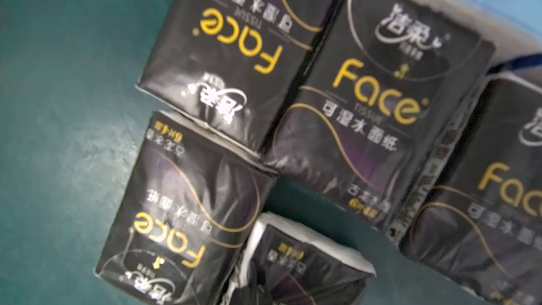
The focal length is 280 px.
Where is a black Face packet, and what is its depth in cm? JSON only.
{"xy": [196, 192], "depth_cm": 9.2}
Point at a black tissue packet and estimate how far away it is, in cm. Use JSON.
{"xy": [537, 167], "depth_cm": 8.4}
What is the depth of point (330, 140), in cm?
8.6
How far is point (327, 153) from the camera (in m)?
0.09
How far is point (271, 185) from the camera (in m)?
0.09
